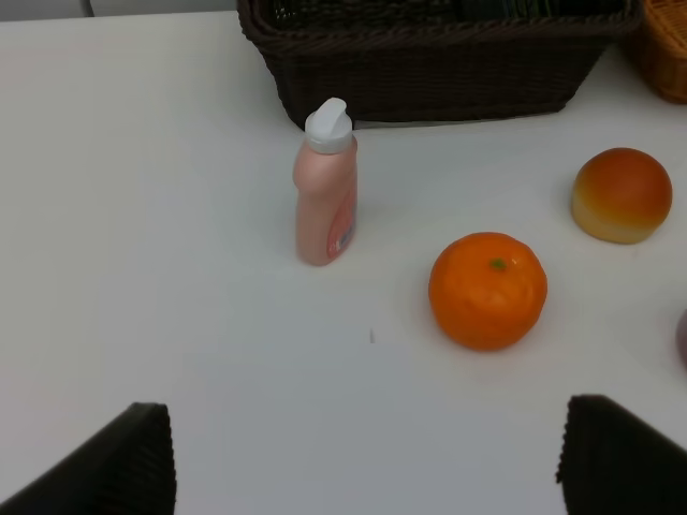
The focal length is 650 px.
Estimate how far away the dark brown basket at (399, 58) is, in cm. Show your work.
Actual size ≈ 24.8 cm
Edges: (266, 63), (594, 63)
Size in the image = 594 − 266 = 328 px
Depth = focal length × actual size / size in the image = 650 × 24.8 / 328 = 49.1 cm
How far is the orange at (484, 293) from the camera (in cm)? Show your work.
Actual size ≈ 7.3 cm
Edges: (460, 342), (512, 238)
Size in the image = √((512 − 460)² + (342 − 238)²) = 116 px
Depth = focal length × actual size / size in the image = 650 × 7.3 / 116 = 40.9 cm
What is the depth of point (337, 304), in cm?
43.4
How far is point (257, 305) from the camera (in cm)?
43.3
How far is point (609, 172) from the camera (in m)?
0.454
